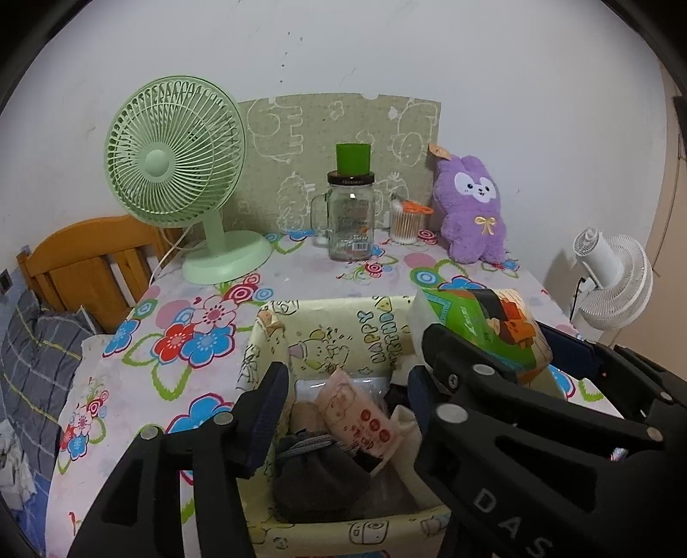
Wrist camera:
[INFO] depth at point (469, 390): 2.8 inches
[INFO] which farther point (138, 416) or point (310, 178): point (310, 178)
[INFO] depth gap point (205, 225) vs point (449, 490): 13.4 inches
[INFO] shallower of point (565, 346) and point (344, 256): point (565, 346)
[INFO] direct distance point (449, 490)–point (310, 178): 20.6 inches
